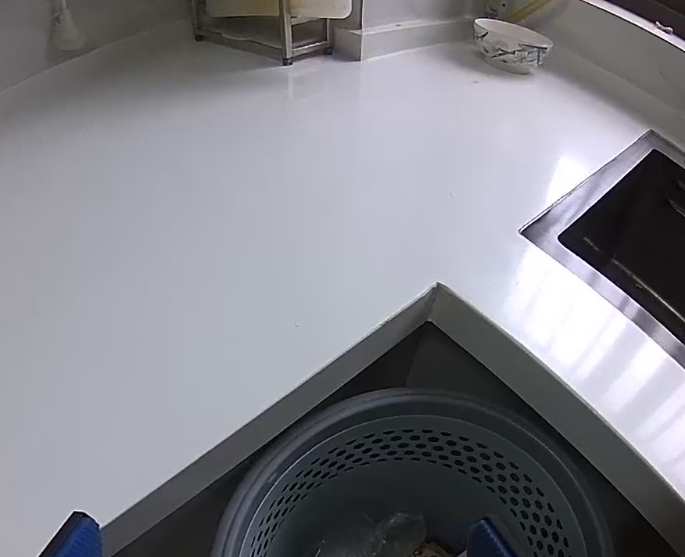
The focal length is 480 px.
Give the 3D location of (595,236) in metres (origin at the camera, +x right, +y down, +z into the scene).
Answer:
(0.212, -0.045, 0.365)

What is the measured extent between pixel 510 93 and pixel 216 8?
1.382 ft

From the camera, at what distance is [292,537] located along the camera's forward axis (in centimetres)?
35.8

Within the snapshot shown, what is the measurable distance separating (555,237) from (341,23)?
1.372ft

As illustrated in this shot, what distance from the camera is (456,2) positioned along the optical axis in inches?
26.68

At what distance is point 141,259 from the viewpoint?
30.6 cm

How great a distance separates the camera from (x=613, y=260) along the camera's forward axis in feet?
1.178

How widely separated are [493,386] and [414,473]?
116 millimetres

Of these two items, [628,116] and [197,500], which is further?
[628,116]

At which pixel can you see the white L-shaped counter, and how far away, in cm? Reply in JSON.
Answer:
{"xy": [130, 238], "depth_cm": 32.1}

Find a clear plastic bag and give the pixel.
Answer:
(355, 550)

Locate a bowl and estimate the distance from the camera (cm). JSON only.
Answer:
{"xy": [512, 44], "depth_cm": 58.1}

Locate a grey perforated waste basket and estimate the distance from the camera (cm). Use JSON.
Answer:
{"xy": [557, 486], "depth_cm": 29.0}

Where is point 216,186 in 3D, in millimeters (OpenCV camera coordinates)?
(-96, -75, 368)

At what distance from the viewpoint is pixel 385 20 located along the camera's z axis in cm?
60.0

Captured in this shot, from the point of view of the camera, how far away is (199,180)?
1.231ft

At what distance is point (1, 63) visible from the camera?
1.567 feet

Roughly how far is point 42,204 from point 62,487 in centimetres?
26.7

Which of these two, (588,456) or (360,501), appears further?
(360,501)

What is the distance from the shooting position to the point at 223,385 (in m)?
0.240

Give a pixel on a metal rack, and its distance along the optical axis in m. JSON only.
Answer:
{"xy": [255, 1], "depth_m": 0.552}
